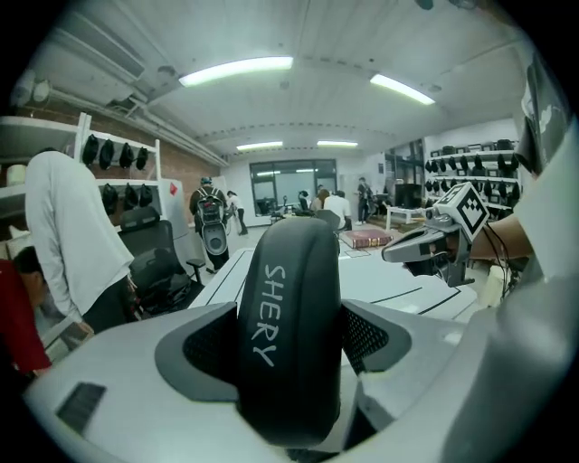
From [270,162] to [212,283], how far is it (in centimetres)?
542.6

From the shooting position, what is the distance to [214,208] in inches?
68.62

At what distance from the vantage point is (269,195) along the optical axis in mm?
5311

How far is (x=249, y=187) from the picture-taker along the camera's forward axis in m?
5.04

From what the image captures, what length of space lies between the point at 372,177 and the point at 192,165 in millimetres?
6291

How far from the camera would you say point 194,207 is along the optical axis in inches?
69.58

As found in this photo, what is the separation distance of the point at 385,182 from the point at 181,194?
6284mm

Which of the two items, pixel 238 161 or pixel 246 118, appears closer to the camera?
pixel 246 118

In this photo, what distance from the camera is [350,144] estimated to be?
10.972 feet

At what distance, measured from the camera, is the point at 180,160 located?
8.058ft

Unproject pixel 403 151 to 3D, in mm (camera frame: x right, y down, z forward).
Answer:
(4029, -2881, 3590)

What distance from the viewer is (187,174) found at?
2.77 m

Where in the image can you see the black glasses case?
[289, 334]

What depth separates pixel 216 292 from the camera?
36.5 cm

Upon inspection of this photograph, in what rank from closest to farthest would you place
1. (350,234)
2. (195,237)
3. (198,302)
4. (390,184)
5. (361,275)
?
(198,302) < (361,275) < (350,234) < (195,237) < (390,184)

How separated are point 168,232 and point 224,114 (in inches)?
107.19

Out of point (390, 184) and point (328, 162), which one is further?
point (328, 162)

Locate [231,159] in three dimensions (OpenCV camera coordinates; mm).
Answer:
(-2226, -2803, 4654)
